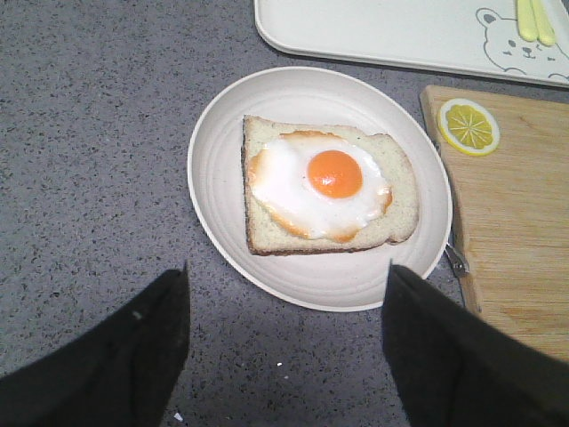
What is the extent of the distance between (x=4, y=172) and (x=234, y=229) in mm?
154

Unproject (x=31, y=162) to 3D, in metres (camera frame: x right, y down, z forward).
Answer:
(-0.170, -0.021, 0.295)

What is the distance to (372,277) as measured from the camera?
31.2 cm

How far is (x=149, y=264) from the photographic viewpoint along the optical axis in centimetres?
28.3

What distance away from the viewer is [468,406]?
0.076 metres

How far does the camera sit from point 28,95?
0.317 m

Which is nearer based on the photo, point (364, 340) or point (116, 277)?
point (116, 277)

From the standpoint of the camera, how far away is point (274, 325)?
285mm

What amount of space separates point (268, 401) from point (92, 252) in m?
0.143

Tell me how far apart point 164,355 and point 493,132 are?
38.1 centimetres

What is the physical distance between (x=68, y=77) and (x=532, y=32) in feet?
1.586

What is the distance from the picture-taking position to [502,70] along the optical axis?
46.5cm

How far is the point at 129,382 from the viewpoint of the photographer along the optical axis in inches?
3.11

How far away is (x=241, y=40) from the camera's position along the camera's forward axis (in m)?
0.394

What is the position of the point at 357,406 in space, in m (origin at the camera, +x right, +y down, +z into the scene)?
(0.045, 0.133, 0.275)

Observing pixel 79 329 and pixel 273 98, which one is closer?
pixel 79 329

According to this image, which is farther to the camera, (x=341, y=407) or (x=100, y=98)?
(x=100, y=98)

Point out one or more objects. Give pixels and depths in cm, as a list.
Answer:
- plate (221, 151): 32.9 cm
- metal utensil (455, 260): 33.3 cm
